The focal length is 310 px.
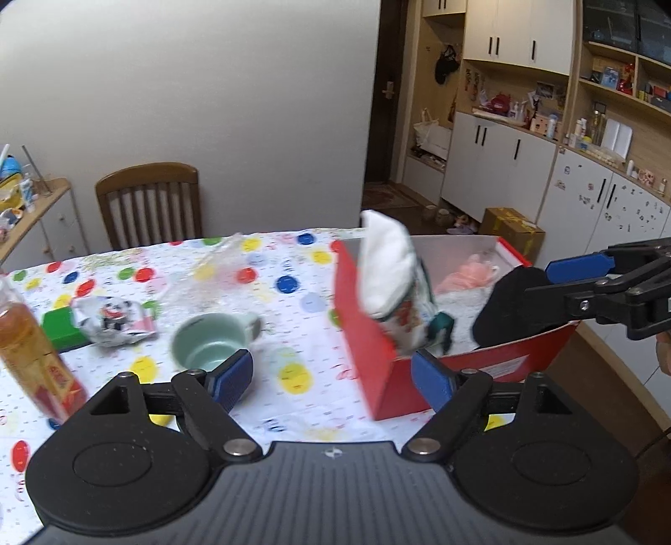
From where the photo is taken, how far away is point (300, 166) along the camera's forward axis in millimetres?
1257

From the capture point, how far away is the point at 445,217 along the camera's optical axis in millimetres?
2473

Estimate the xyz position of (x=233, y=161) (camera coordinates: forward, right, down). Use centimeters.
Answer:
(114.0, -39.1, -46.6)

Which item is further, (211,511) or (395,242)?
(395,242)

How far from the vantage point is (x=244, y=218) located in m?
1.295

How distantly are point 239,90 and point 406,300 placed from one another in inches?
43.52

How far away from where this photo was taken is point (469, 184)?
2.228 metres

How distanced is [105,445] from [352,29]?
1.390 meters

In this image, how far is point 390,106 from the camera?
9.111ft

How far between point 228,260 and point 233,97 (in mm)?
808

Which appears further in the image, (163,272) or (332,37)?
(332,37)

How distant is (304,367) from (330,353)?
0.133ft

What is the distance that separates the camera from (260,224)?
4.402ft

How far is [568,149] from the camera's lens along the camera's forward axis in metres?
1.350

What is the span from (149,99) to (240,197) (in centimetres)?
56.7

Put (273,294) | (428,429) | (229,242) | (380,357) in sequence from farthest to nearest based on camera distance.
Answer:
(229,242), (273,294), (380,357), (428,429)

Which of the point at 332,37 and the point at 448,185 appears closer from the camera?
the point at 332,37

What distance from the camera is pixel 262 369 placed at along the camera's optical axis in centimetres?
36.0

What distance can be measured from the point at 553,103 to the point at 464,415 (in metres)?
2.541

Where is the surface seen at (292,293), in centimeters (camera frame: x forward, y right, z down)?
(48.5, -6.2, 2.2)

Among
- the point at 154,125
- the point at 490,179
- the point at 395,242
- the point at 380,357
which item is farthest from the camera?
the point at 490,179

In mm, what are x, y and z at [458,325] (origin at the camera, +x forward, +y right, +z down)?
(371, 158, 59)

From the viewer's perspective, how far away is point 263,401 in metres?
0.324
